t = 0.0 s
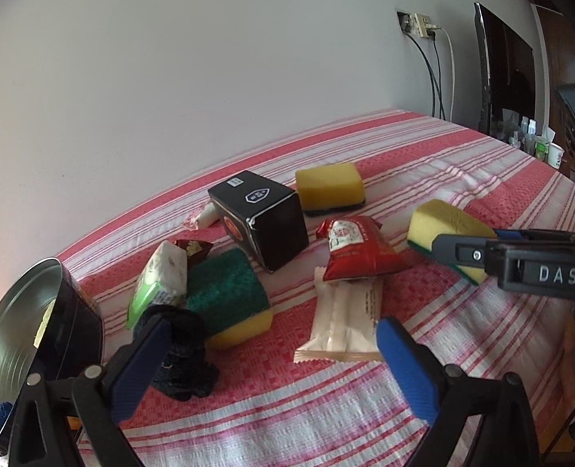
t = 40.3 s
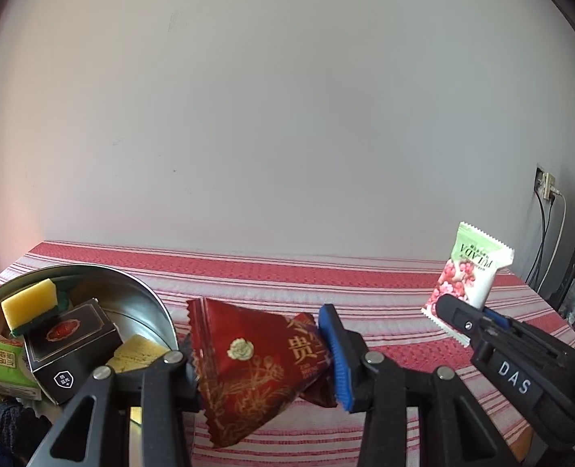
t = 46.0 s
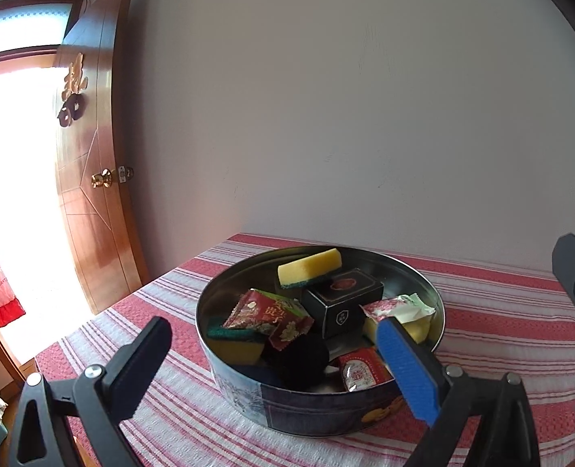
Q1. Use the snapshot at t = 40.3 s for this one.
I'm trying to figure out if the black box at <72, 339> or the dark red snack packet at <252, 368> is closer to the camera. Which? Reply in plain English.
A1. Going with the dark red snack packet.

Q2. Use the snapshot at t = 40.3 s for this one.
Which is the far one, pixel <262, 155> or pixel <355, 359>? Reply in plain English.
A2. My answer is pixel <262, 155>.

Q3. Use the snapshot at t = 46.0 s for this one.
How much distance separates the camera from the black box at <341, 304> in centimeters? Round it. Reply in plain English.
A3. 25 cm.

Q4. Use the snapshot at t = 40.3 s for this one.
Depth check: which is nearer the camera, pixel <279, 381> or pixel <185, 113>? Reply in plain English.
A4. Pixel <279, 381>.

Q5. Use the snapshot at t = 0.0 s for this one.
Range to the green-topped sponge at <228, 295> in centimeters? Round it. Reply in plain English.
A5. 15 cm.

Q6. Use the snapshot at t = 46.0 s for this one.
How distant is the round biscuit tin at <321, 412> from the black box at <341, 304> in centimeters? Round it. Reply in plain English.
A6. It comes to 13 cm.

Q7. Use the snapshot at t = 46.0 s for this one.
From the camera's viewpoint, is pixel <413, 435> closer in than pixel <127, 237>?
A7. Yes

